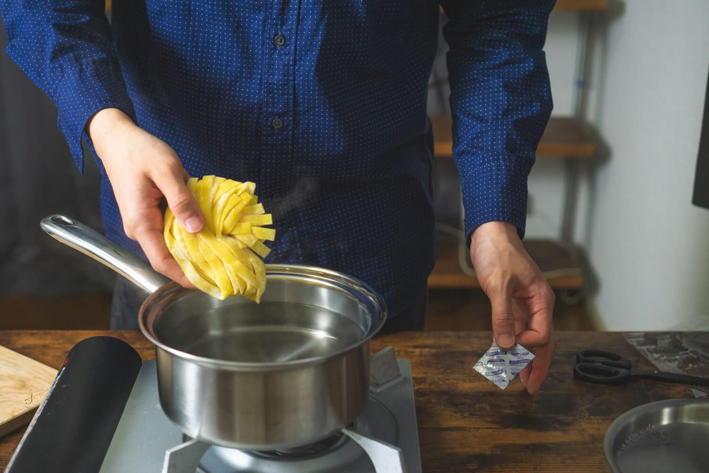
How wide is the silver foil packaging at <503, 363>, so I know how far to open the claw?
approximately 5.1 centimeters

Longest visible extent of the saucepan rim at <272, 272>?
approximately 20.2 centimeters

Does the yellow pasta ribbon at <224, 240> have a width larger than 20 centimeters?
nope

